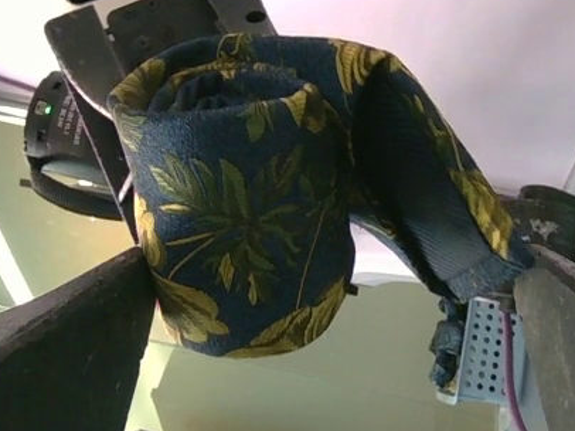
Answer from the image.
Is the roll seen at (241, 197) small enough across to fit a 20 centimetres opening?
Yes

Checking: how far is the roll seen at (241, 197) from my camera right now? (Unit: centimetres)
Around 12.5 centimetres

